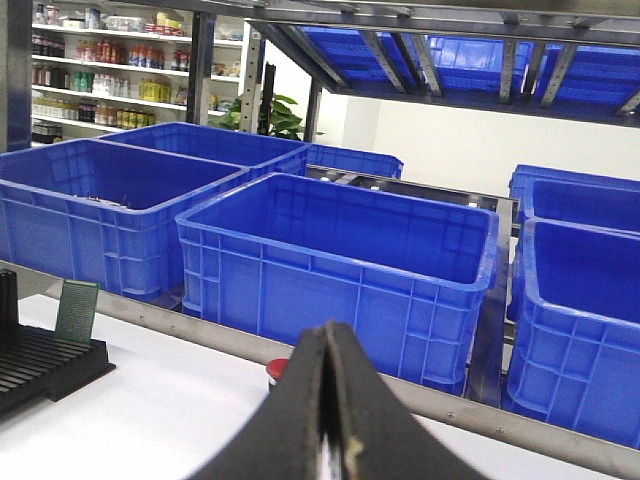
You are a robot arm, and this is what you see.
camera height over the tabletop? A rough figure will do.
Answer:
0.35 m
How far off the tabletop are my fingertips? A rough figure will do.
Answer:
0.29 m
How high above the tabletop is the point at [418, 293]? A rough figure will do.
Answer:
0.15 m
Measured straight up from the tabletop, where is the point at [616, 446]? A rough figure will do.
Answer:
0.03 m
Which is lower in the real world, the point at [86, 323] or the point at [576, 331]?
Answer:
The point at [86, 323]
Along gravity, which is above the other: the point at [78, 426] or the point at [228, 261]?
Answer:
The point at [228, 261]
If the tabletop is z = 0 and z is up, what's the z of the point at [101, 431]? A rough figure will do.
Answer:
0.00 m
